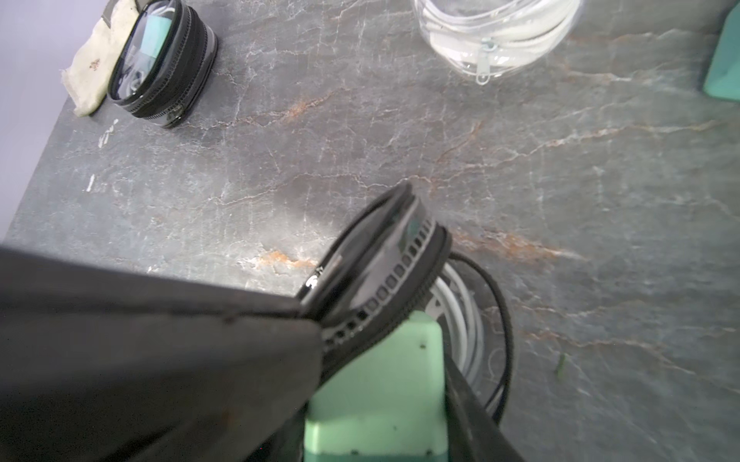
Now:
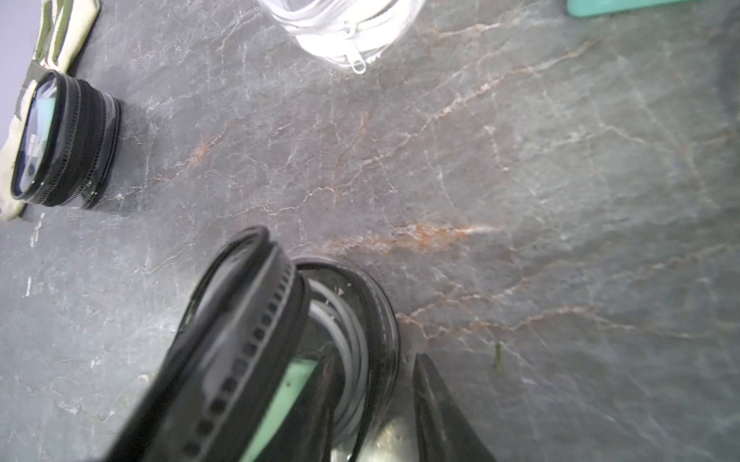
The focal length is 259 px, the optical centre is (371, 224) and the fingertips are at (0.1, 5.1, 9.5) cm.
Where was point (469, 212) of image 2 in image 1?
[561, 237]
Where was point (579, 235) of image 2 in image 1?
[661, 284]
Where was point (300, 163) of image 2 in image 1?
[401, 148]
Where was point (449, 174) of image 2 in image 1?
[549, 199]
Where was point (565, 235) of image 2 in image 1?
[649, 281]
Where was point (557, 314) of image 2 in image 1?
[624, 344]
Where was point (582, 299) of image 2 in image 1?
[651, 338]
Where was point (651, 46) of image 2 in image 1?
out of view
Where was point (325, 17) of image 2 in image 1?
[479, 29]
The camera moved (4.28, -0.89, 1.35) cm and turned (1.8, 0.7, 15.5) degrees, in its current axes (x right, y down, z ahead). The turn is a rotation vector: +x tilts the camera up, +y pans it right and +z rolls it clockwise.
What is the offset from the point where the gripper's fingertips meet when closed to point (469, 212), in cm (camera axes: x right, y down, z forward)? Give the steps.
Match in image 1: (561, 237)
Lens distortion: small
Without the rotation = (561, 237) rotated by (-1.8, -0.7, -15.5) degrees = (554, 195)
Disparity in x = 554 - 469 = 85 px
Pixels from centre = 554 - 371 = 183 px
Depth = (focal length × move right - pixels from centre × move ahead) / disparity = (259 × 4.28 - 183 × 1.35) / 85 = (1108.52 - 247.05) / 85 = 861.47 / 85 = 10.1 cm
Right of the camera = (x - centre x) × depth / focal length = (469 - 371) × 10.1 / 259 = 3.8 cm
Down from the camera = (y - centre y) × depth / focal length = (212 - 224) × 10.1 / 259 = -0.5 cm
Offset = (right, down, depth) - fingertips = (3.8, -0.5, 10.1) - (0.1, 5.1, 9.5) = (3.7, -5.6, 0.6) cm
Between the fingers? no
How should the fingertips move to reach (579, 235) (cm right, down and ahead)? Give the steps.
Match in image 1: (661, 284)
Lens distortion: small
Without the rotation = (661, 284) rotated by (-1.8, -0.7, -15.5) degrees = (661, 213)
Disparity in x = 661 - 579 = 82 px
Pixels from centre = 661 - 371 = 290 px
Depth = (focal length × move right - pixels from centre × move ahead) / disparity = (259 × 4.28 - 290 × 1.35) / 82 = (1108.52 - 391.5) / 82 = 717.02 / 82 = 8.7 cm
Right of the camera = (x - centre x) × depth / focal length = (579 - 371) × 8.7 / 259 = 7.0 cm
Down from the camera = (y - centre y) × depth / focal length = (235 - 224) × 8.7 / 259 = 0.4 cm
Offset = (right, down, depth) - fingertips = (7.0, 0.4, 8.7) - (0.1, 5.1, 9.5) = (6.9, -4.7, -0.8) cm
Between the fingers? no
